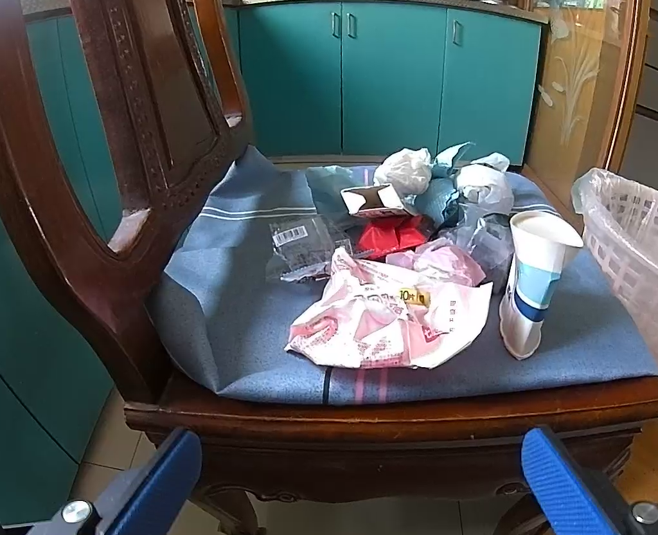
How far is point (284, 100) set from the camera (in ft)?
5.192

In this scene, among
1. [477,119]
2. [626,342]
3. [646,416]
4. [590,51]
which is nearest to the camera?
[646,416]

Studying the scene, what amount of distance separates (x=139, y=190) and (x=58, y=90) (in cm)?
44.5

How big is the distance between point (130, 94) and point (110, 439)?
62.7 centimetres

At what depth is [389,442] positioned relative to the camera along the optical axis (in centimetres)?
23.1

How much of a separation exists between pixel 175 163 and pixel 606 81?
1303 mm

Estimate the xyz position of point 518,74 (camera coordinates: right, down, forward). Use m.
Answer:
(0.788, -0.866, 1.421)

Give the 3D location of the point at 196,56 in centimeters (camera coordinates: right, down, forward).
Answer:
(-14.2, -22.6, 36.1)

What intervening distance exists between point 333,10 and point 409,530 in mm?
1680

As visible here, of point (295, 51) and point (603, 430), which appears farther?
point (295, 51)

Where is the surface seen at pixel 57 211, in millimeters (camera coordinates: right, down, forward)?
(-143, -34, 171)

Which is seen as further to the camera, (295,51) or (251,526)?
(295,51)

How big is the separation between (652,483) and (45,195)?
0.666m

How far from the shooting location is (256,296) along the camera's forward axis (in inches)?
13.06

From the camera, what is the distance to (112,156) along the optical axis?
25.6cm

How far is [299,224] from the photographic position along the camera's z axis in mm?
317

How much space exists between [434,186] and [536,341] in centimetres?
21.4

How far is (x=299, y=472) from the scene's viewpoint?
0.266m

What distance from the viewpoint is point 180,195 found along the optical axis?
1.035ft

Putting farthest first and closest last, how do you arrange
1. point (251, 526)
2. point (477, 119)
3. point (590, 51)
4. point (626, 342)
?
point (477, 119) > point (590, 51) > point (251, 526) > point (626, 342)

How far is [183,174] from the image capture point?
32.7 cm

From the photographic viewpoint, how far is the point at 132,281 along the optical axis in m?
0.232

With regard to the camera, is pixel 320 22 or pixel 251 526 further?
pixel 320 22
